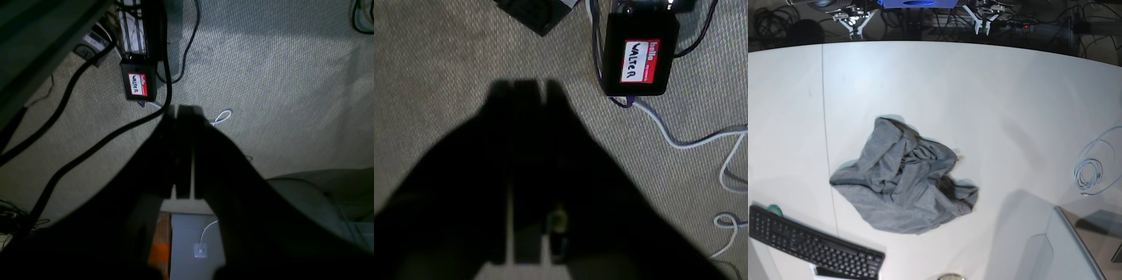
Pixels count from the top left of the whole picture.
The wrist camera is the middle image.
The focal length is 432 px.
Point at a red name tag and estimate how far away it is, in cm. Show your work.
Pixel: (640, 60)
Endpoints: (637, 82), (642, 40)
Size in pixels = √((642 − 637)² + (82 − 40)²) = 42 px
Actual size ≈ 6.9 cm
Distance from the camera = focal length × actual size / size in pixels = 432 × 6.9 / 42 = 71.0 cm
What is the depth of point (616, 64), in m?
0.671
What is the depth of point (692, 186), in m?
1.014
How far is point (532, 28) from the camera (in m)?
0.682
